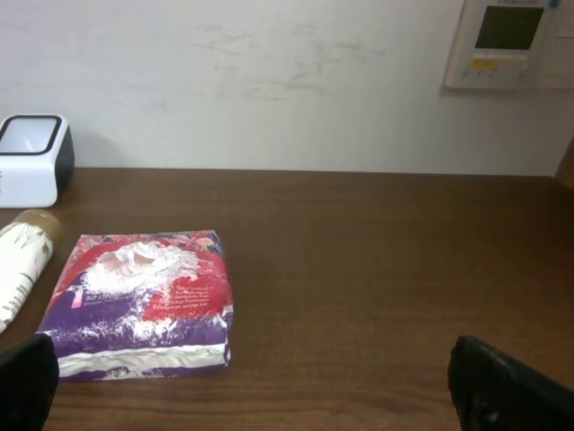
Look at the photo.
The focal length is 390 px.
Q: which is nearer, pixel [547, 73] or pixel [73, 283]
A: Pixel [73, 283]
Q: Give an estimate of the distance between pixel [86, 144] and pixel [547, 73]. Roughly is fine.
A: 71 centimetres
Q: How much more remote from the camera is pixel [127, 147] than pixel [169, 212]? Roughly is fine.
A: 9 centimetres
